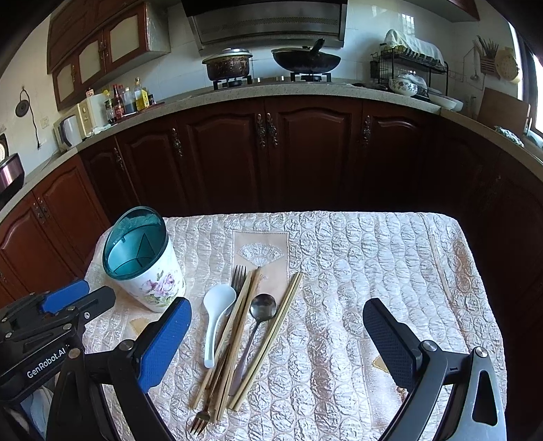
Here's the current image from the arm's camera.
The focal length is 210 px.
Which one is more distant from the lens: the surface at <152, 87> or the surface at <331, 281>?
The surface at <152, 87>.
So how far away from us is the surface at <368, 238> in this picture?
14.1 inches.
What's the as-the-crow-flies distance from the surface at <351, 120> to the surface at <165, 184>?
37.5 inches.
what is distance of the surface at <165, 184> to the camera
40.6 inches.
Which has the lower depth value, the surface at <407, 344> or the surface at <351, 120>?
The surface at <407, 344>.
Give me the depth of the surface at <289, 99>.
29.7 inches.
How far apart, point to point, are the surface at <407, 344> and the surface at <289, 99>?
34.5 inches.
